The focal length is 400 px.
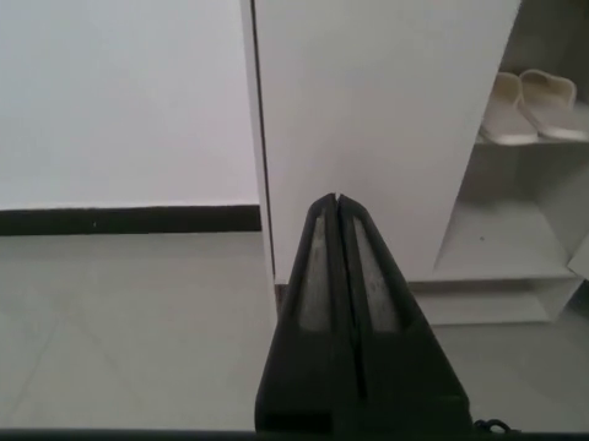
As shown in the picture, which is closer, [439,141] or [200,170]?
[439,141]

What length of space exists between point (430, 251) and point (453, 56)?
27.5 cm

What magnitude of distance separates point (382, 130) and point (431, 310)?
1.336 ft

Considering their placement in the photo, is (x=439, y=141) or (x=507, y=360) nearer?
(x=439, y=141)

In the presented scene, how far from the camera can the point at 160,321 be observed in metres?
0.72

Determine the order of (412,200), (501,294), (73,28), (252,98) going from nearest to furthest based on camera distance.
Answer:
(252,98)
(412,200)
(73,28)
(501,294)

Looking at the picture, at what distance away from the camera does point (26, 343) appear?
27.49 inches

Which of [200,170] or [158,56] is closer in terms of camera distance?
[158,56]

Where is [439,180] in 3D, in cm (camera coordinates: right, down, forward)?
(17.5, -4.8, 48.0)

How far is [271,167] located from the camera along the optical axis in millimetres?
451

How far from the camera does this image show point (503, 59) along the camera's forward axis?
2.122 ft

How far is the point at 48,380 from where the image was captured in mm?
649

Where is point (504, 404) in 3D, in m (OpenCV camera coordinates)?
(0.330, 0.290, 0.614)

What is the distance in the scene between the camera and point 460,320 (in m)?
0.70

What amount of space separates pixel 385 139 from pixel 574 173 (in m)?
0.39

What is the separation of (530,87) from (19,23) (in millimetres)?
756

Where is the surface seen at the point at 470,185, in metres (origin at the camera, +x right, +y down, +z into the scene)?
(0.337, -0.067, 0.760)

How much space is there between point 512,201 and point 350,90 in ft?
1.60

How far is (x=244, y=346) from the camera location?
0.68 m

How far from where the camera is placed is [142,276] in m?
0.79

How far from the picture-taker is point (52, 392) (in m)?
0.63

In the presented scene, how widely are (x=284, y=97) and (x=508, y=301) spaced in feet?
1.90

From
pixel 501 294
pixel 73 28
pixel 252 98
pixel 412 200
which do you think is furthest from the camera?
pixel 501 294
